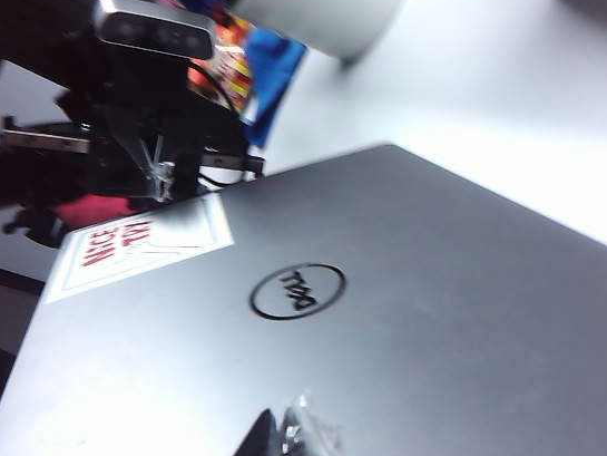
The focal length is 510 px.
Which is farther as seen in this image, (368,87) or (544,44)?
(368,87)

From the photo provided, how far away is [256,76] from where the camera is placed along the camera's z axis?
2.595 feet

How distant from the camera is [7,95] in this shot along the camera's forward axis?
2.397 meters

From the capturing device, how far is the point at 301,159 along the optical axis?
0.557m

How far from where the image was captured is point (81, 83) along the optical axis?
1.240ft

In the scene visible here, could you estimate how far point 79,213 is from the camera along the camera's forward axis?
0.450 metres

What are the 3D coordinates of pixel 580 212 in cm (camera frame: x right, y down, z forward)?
(12.5, -0.7, 22.3)

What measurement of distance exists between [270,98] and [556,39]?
481mm

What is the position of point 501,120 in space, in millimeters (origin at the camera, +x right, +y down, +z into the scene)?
(117, -63, 294)

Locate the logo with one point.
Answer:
[297, 291]

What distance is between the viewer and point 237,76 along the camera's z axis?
81.6 centimetres

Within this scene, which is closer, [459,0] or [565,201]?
[565,201]

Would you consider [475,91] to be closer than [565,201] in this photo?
No

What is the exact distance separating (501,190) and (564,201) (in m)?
0.041

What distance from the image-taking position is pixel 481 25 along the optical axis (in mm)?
353

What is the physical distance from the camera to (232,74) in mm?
818

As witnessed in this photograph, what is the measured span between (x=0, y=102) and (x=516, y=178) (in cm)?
267.0

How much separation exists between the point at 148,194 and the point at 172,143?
0.119 feet
